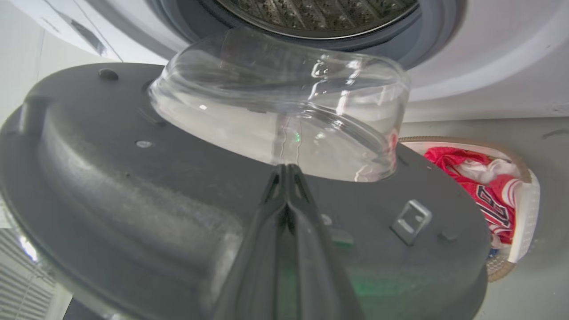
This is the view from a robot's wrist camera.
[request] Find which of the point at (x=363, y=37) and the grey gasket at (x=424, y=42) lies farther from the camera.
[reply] point at (x=363, y=37)
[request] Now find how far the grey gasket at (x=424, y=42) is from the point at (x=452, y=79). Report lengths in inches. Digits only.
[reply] 4.0
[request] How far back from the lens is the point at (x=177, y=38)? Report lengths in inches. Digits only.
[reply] 12.7
